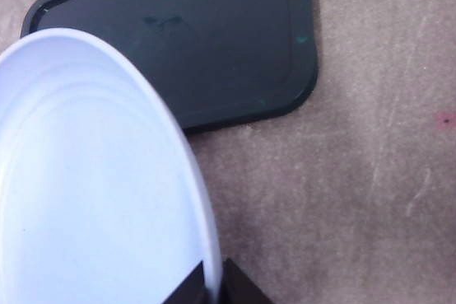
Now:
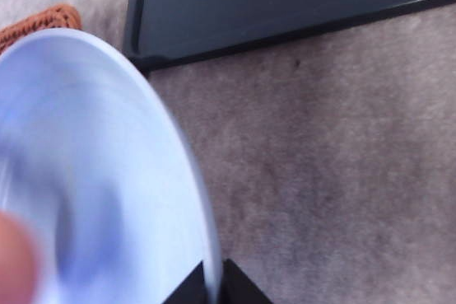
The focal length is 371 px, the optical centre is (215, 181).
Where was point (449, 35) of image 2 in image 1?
[272, 142]
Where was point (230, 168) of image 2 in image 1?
hidden
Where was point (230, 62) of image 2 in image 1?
hidden
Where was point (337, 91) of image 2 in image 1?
hidden
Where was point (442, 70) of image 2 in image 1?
[269, 169]
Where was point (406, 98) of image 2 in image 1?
[247, 191]
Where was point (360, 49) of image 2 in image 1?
[211, 151]
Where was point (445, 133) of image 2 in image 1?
[276, 218]
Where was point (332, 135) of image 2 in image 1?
hidden
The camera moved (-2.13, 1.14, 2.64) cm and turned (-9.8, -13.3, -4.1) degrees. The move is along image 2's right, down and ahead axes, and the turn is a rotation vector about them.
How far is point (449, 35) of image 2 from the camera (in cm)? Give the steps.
Same point in image 1: (272, 142)
Lens distortion: small
Without the rotation = (272, 142) rotated by (9.8, 13.3, 4.1) degrees = (374, 79)
Disparity in x = 374 - 449 = -75 px
Pixels from centre = 374 - 215 = 159 px
Depth = (focal length * move right - pixels from centre * move ahead) / disparity = (371 * (-2.13) - 159 * 2.64) / (-75) = (-790.23 - 419.76) / (-75) = -1209.99 / (-75) = 16.1 cm
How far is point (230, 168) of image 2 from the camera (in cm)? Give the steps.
Same point in image 1: hidden, so can't triangulate
Depth ≈ 23.2 cm
